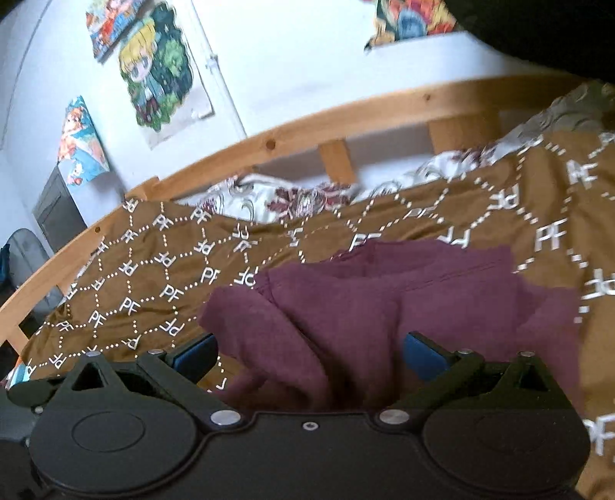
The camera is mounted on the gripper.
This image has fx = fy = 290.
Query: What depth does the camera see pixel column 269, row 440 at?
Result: 4.9 cm
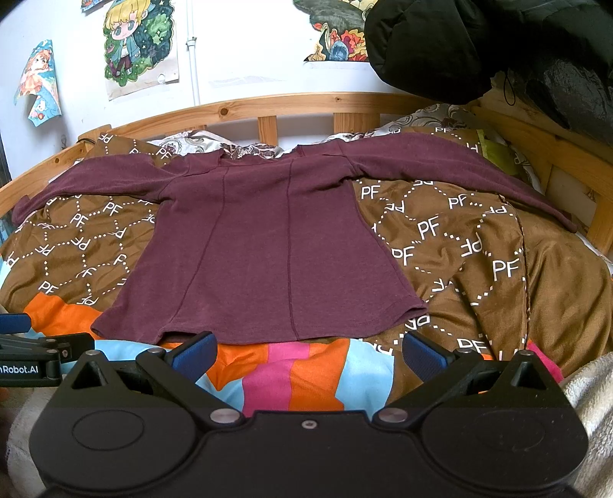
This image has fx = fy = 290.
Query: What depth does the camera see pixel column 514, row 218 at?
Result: 30.1 cm
